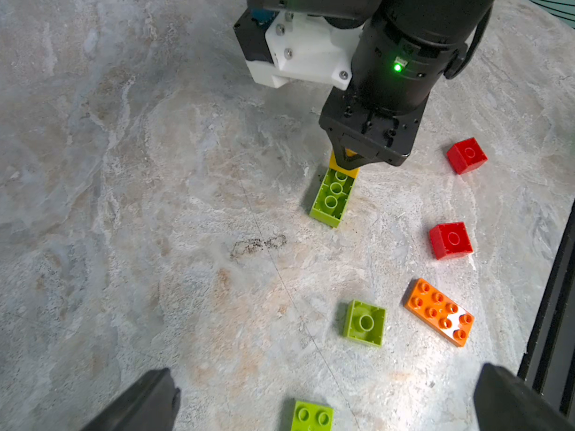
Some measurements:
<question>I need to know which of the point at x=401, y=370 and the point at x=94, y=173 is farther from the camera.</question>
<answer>The point at x=94, y=173.</answer>
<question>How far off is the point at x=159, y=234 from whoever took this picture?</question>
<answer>Around 320 mm.</answer>
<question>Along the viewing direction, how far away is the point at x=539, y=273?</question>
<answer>Around 328 mm.</answer>
